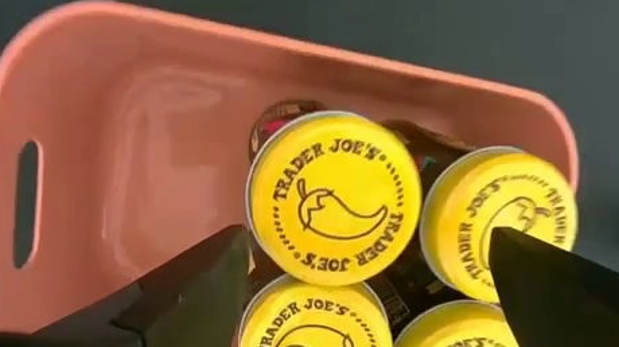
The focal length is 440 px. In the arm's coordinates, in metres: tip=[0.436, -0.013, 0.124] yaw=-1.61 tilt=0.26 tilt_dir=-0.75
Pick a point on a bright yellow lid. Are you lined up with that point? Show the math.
Bright yellow lid: at (333, 182)
Where the gripper would land: (359, 229)
Offset right in the picture ≈ -0.008 m
Offset up in the picture ≈ 0.013 m
Picture right, in the arm's axes = (cos(yaw), sin(yaw)) = (cos(-1.61), sin(-1.61)) = (-0.039, -0.999)
Picture up, in the arm's axes = (-sin(yaw), cos(yaw)) = (0.999, -0.039)
Move = offset right × picture right + offset up × picture up = -0.008 × (-0.039, -0.999) + 0.013 × (0.999, -0.039) = (0.013, 0.007) m
New position = tip + move = (0.436, -0.013) + (0.013, 0.007) = (0.449, -0.006) m
Length of the move = √(0.013² + 0.007²) = 0.015 m
Lined up (within 0.02 m)? 0.015 < 0.02, so yes
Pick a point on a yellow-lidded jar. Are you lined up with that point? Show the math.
Yellow-lidded jar: at (499, 188)
Where the gripper would land: (359, 229)
Offset right in the picture ≈ 0.044 m
Offset up in the picture ≈ 0.010 m
Picture right, in the arm's axes = (cos(yaw), sin(yaw)) = (cos(-1.61), sin(-1.61)) = (-0.039, -0.999)
Picture up, in the arm's axes = (-sin(yaw), cos(yaw)) = (0.999, -0.039)
Move = offset right × picture right + offset up × picture up = 0.044 × (-0.039, -0.999) + 0.010 × (0.999, -0.039) = (0.008, -0.044) m
New position = tip + move = (0.436, -0.013) + (0.008, -0.044) = (0.444, -0.057) m
Length of the move = √(0.008² + (-0.044)²) = 0.045 m
Lined up (within 0.02 m)? 0.045 ≥ 0.02, so no
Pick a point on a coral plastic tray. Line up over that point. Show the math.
Coral plastic tray: at (135, 88)
Where the gripper would land: (359, 229)
Offset right in the picture ≈ -0.083 m
Offset up in the picture ≈ 0.041 m
Picture right, in the arm's axes = (cos(yaw), sin(yaw)) = (cos(-1.61), sin(-1.61)) = (-0.039, -0.999)
Picture up, in the arm's axes = (-sin(yaw), cos(yaw)) = (0.999, -0.039)
Move = offset right × picture right + offset up × picture up = -0.083 × (-0.039, -0.999) + 0.041 × (0.999, -0.039) = (0.044, 0.081) m
New position = tip + move = (0.436, -0.013) + (0.044, 0.081) = (0.480, 0.068) m
Length of the move = √(0.044² + 0.081²) = 0.092 m
Lined up before moving (within 0.02 m)? 0.092 ≥ 0.02, so no
